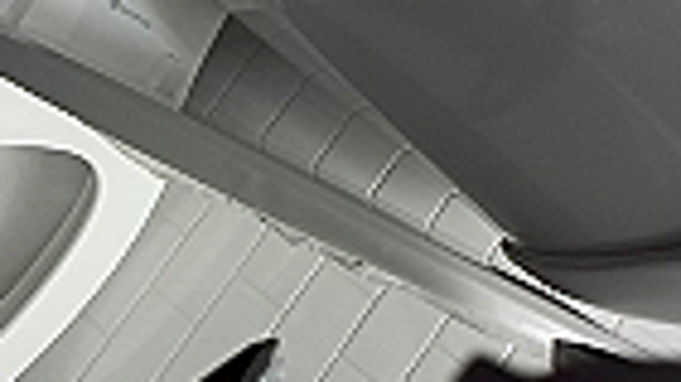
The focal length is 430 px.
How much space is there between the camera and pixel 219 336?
54.9 centimetres

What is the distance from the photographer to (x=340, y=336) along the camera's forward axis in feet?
1.825

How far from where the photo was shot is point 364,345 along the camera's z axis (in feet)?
1.820

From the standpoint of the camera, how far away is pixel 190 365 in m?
0.537

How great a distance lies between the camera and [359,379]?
1.776 feet
